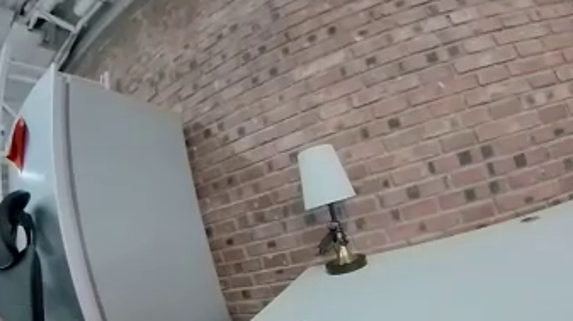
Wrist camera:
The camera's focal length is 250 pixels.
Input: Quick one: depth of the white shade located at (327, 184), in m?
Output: 0.739 m
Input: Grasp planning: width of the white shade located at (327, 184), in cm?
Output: 13.4 cm
